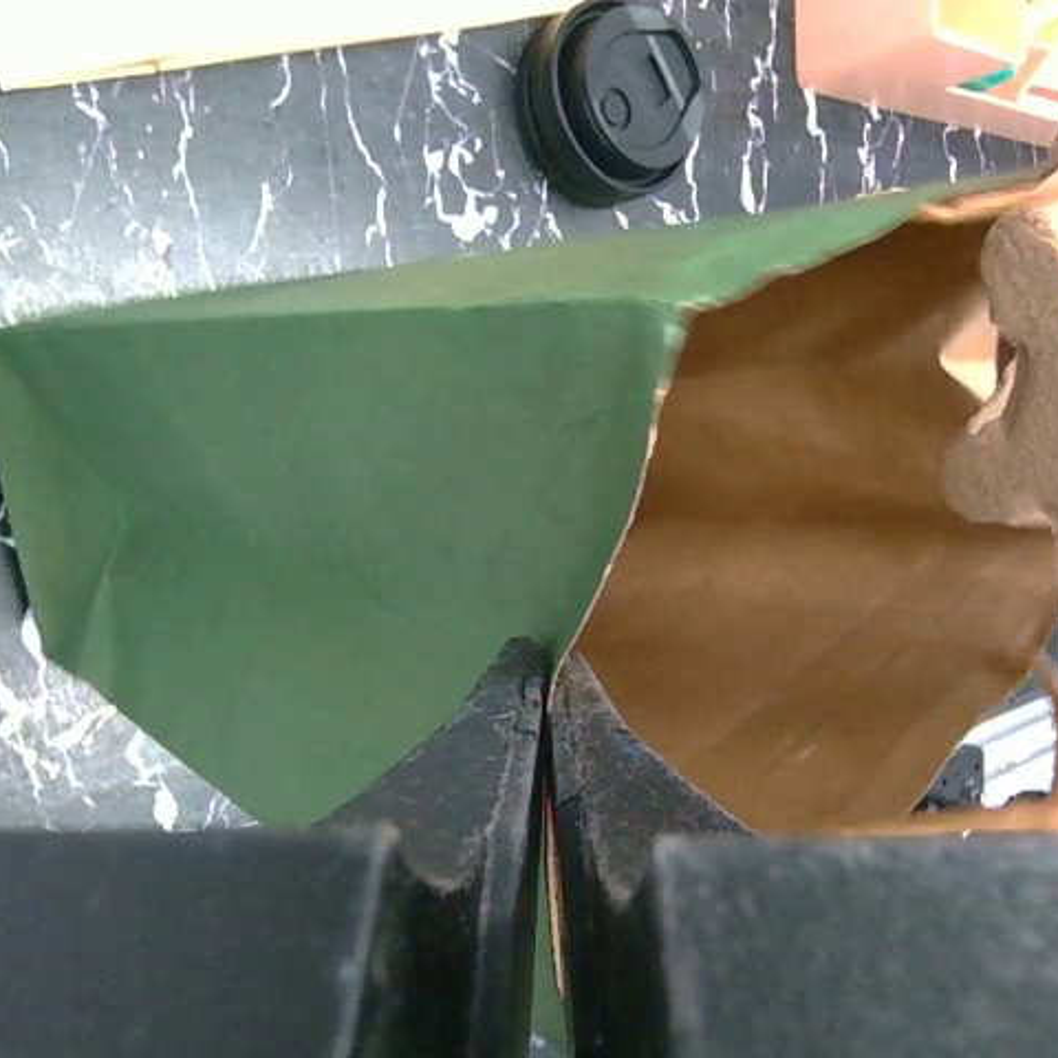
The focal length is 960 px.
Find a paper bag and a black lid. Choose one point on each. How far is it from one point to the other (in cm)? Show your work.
Paper bag: pixel (585, 441), depth ≈ 12.3 cm
Black lid: pixel (611, 87), depth ≈ 41.9 cm
Offset across the image ≈ 18.8 cm
Depth offset = 41.9 - 12.3 = 29.6 cm
Straight-line distance = sqrt(offset across the image^2 + depth offset^2) = sqrt(18.8^2 + 29.6^2) = 35.1 cm
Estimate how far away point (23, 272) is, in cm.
32.7
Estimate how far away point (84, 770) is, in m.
0.351
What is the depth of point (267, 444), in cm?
18.6
